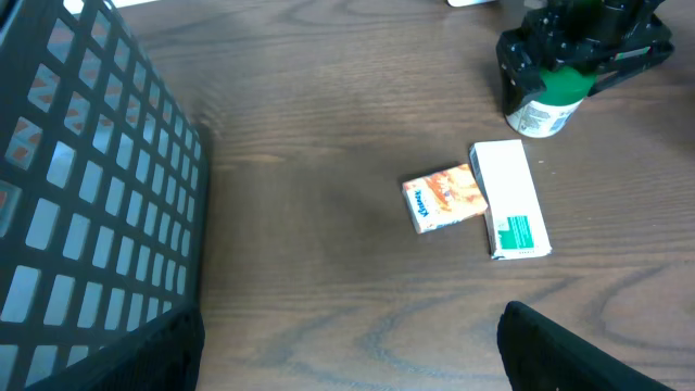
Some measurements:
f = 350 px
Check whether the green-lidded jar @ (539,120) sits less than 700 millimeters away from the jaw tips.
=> Yes.
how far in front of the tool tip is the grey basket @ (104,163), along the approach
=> It's 15.2 centimeters.
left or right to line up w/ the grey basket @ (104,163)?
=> Pretty sure it's left.
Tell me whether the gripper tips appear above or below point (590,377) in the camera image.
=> The gripper tips appear above point (590,377) in the camera image.
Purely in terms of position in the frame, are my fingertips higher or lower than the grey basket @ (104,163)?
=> The fingertips are lower in the frame.
